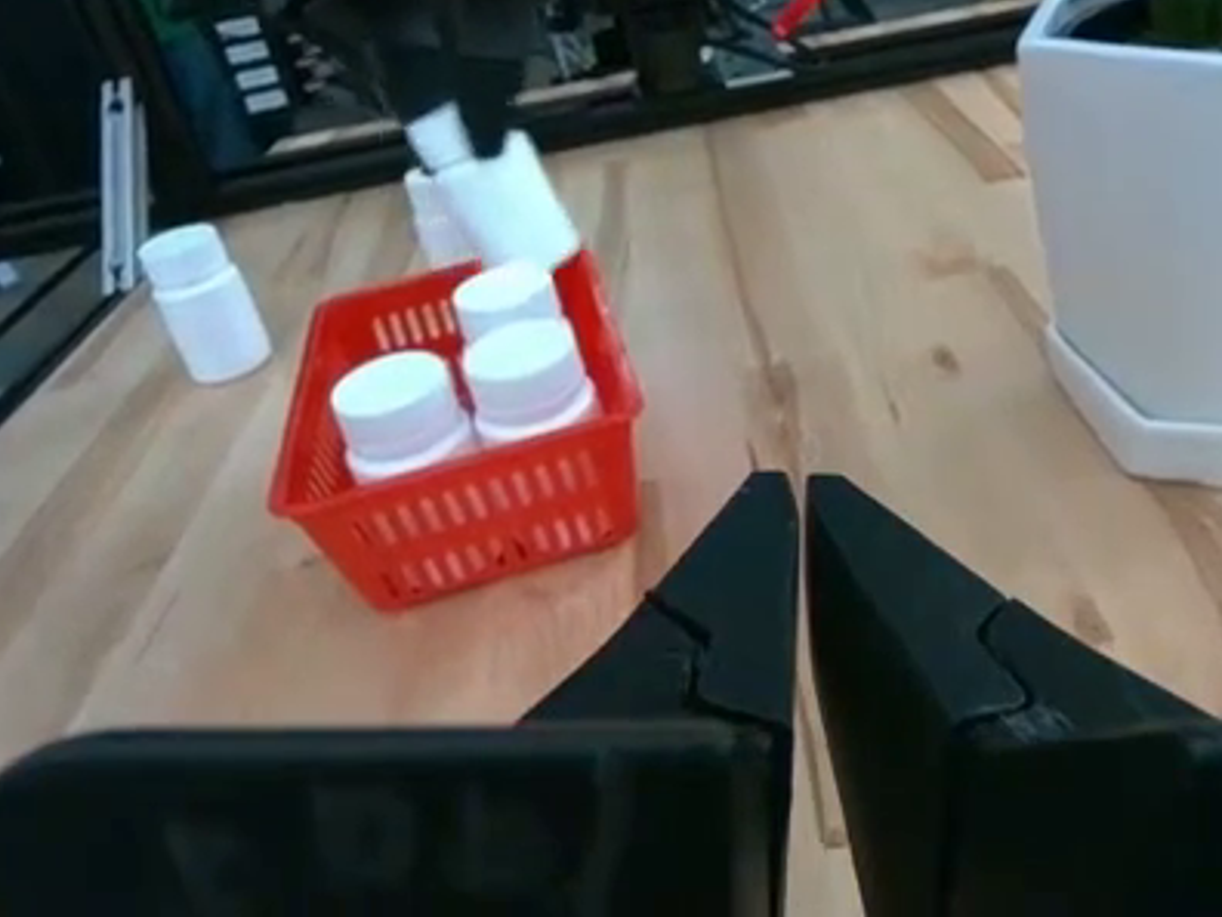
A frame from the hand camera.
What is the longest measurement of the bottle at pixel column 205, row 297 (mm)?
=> about 76 mm
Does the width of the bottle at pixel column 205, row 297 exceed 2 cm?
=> yes
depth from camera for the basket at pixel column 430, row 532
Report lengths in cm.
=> about 31.4 cm
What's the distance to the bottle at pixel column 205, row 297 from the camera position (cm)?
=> about 47.8 cm
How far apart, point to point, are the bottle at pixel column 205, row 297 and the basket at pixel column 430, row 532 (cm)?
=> about 24.1 cm
